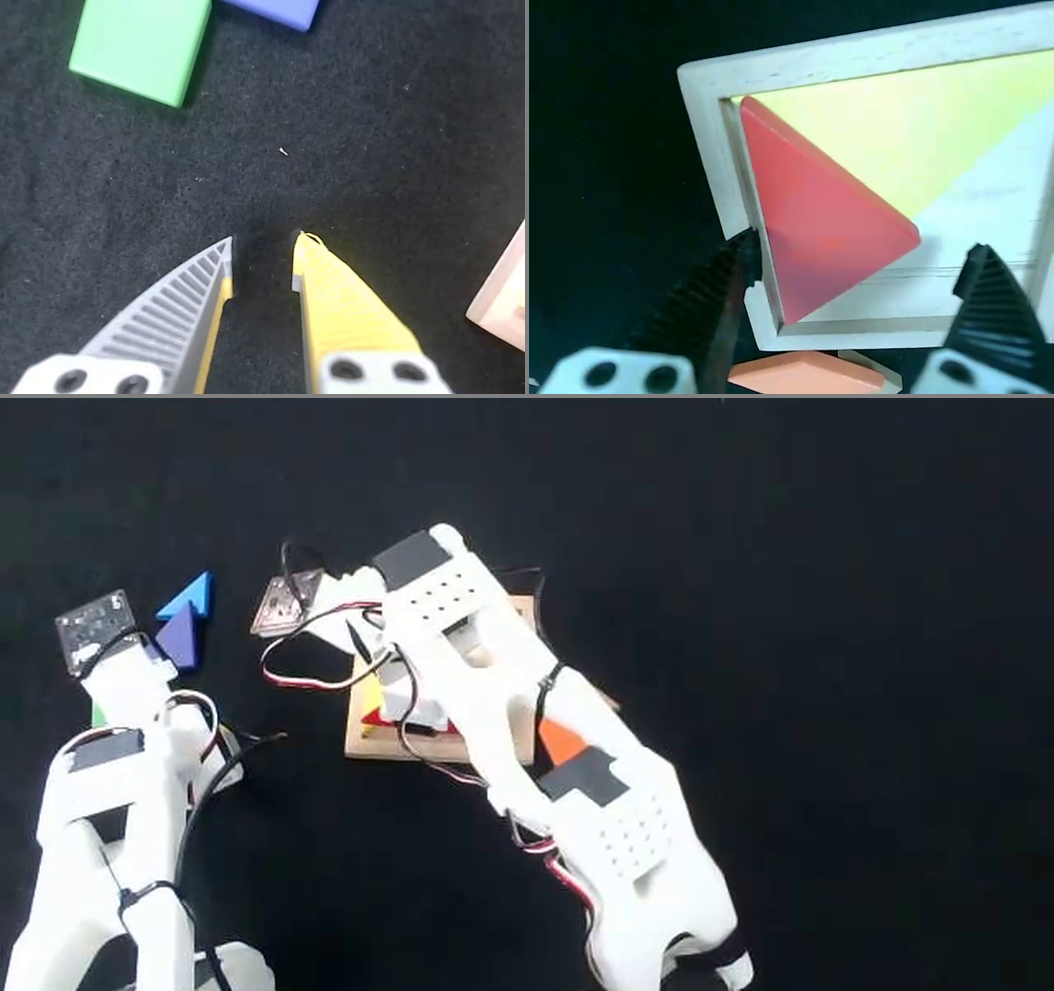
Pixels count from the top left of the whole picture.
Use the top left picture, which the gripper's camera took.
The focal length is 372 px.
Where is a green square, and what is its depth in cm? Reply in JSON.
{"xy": [140, 44], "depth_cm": 11.8}
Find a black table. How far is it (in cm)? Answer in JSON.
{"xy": [394, 123], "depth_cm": 13.4}
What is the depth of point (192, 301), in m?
0.098
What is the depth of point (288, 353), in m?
0.141
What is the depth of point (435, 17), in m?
0.131
